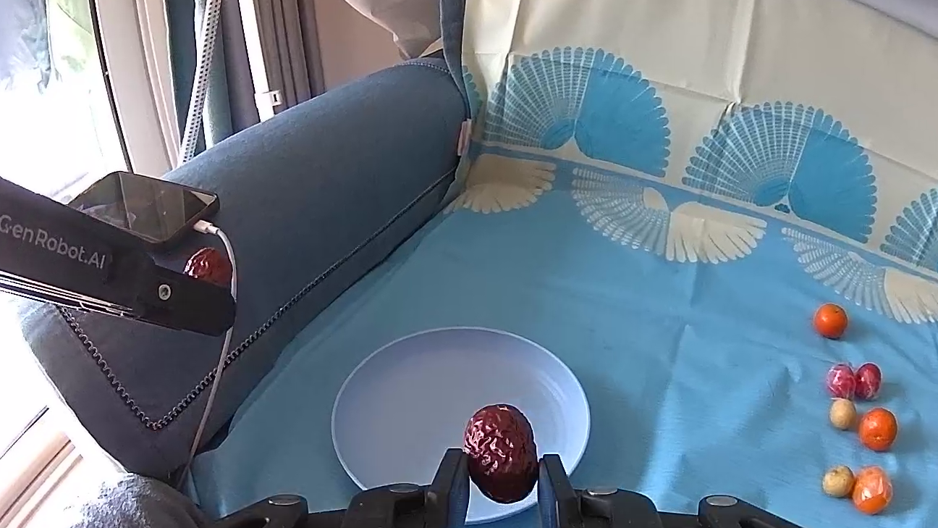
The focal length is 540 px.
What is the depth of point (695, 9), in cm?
57.2
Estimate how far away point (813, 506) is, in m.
0.361
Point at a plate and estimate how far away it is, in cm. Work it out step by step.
Location: (406, 407)
Opposite edges: (332, 414), (584, 394)
Span in pixels = √((584 − 332)² + (414 − 394)²) = 253 px
Physical span ≈ 19.9 cm
Distance from the camera = focal length × physical span / span in pixels = 540 × 19.9 / 253 = 42.5 cm
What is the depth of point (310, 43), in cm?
98.1
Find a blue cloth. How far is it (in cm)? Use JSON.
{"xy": [699, 367], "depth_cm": 48.3}
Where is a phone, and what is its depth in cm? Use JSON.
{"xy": [156, 211], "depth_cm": 37.9}
